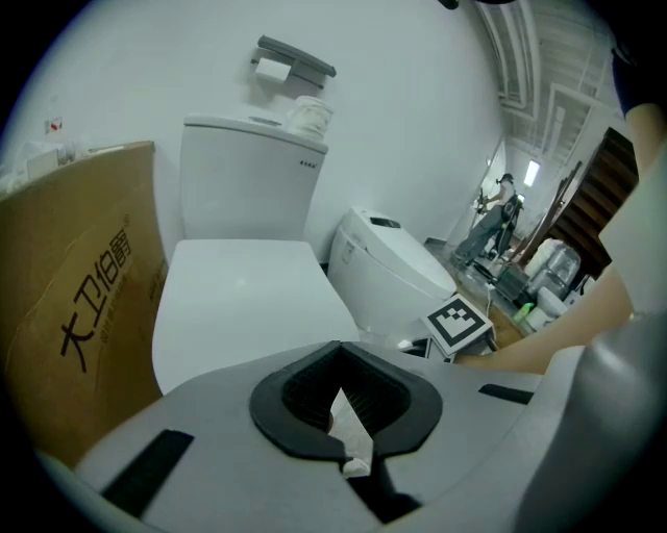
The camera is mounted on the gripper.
How far away from the viewer does the spot at pixel 271,286 sit? I need it in cm. Just the number.
30.7

Estimate the camera's range to the spot at pixel 227,144. I need it in cm. Just the number.
24.6

Check: the spot at pixel 274,176 nearer than 50 centimeters to camera?
Yes.

What's the z-distance of the spot at pixel 306,333 from the camera? I need it in cm. Just the number.
26.6

